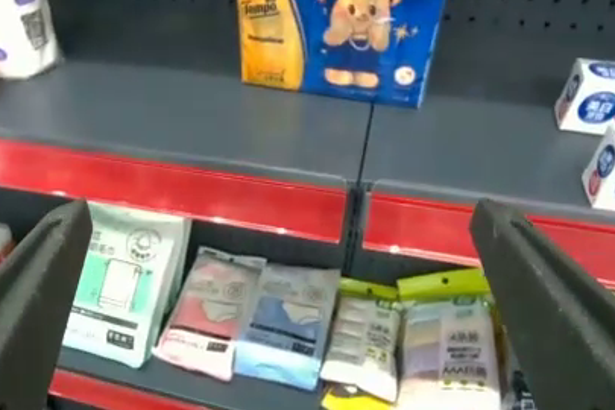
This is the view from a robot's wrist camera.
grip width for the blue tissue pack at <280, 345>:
10.3 cm
